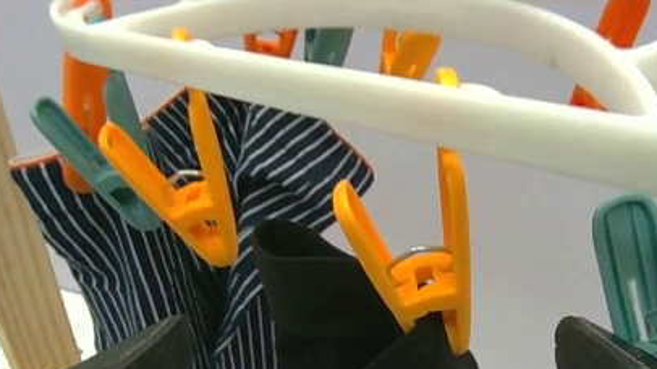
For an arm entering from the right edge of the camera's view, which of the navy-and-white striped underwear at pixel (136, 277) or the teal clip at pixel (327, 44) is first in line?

the teal clip

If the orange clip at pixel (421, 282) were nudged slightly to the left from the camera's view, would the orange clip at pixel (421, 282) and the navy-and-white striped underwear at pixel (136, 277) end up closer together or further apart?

closer together

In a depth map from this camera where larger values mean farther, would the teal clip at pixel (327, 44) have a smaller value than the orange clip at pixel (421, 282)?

no

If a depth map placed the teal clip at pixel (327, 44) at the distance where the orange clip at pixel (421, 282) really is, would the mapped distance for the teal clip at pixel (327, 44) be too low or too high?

too low

